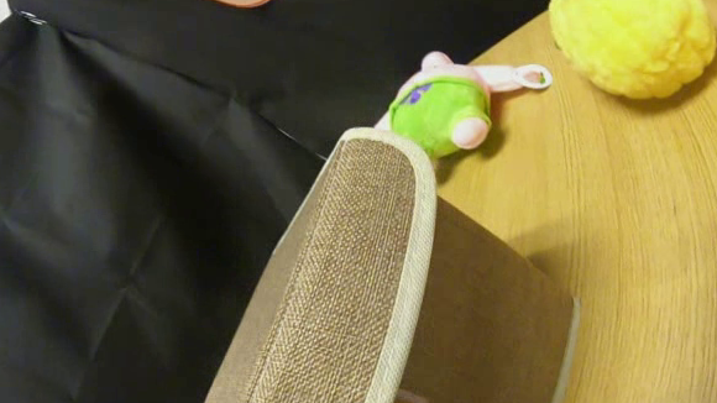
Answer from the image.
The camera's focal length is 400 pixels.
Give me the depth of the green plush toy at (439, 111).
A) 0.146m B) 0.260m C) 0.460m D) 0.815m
C
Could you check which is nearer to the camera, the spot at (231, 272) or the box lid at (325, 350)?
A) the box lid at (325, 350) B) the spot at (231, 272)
A
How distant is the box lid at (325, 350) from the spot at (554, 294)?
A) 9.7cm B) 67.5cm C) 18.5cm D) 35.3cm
C
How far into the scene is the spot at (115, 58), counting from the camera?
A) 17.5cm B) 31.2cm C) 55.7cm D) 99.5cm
D
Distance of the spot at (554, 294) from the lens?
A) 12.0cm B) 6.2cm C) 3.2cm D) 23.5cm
D
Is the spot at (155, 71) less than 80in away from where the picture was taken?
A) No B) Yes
B
